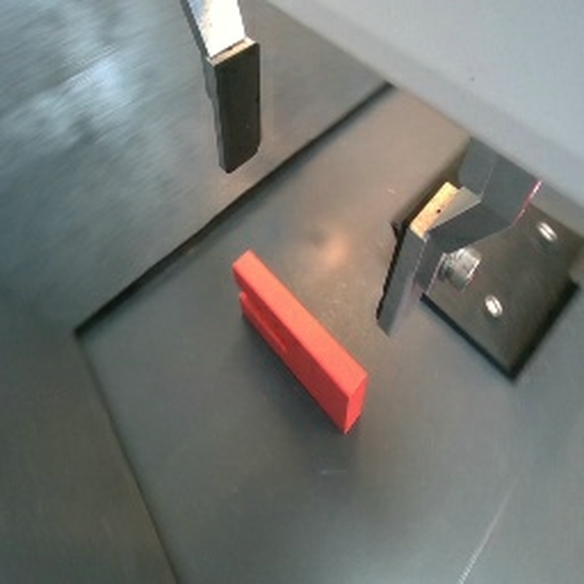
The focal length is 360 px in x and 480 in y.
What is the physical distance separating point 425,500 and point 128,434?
182 millimetres

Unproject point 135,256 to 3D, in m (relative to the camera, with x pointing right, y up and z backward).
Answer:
(-0.116, 0.022, -0.275)

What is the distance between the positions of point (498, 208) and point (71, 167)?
274 mm

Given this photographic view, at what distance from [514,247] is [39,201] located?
1.141 feet

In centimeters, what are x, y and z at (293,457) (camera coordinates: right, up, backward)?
(0.5, -7.4, -21.4)

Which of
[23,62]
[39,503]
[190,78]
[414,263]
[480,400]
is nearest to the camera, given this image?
[414,263]

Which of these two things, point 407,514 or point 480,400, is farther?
point 480,400

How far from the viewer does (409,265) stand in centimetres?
10.7

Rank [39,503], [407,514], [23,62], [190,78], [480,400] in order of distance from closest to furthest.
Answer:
1. [39,503]
2. [407,514]
3. [480,400]
4. [23,62]
5. [190,78]

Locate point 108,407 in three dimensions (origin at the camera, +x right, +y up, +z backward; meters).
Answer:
(-0.118, -0.057, -0.238)

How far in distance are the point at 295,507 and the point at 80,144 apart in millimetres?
241

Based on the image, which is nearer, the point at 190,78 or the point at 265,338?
the point at 265,338

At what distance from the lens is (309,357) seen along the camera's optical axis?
0.204 metres

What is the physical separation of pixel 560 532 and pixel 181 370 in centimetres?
23.1

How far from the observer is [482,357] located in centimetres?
23.6

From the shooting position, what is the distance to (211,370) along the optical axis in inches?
9.67

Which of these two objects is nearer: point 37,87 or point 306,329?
point 306,329

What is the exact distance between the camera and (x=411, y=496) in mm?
200

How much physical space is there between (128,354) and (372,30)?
9.25 inches

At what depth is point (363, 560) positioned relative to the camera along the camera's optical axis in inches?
7.36

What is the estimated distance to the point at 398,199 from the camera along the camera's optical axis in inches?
12.26

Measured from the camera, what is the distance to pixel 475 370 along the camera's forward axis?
23.3 centimetres

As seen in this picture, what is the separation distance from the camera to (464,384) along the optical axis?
0.229 m
